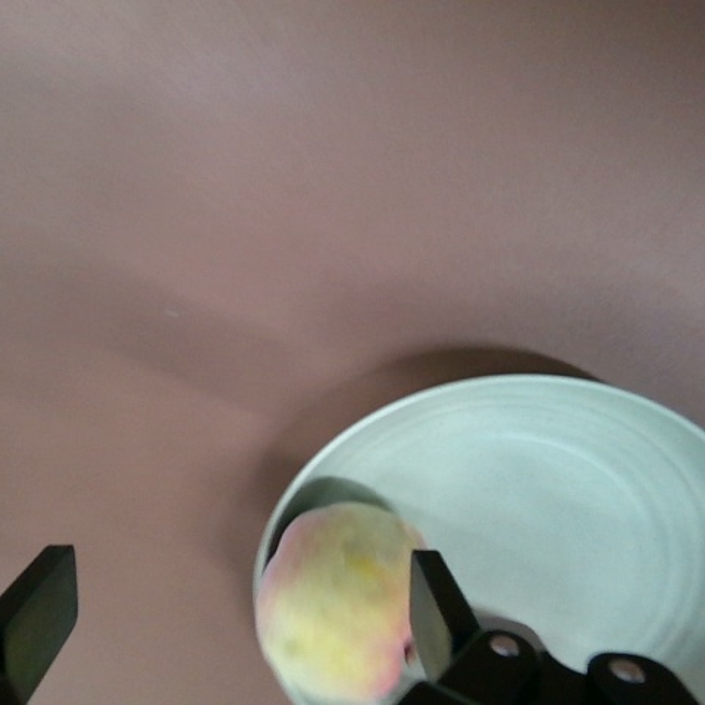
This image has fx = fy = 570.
In this image, the plate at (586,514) sits on the gripper's right.
Looking down the gripper's axis, the fingertips are behind the plate by 9.4 centimetres.
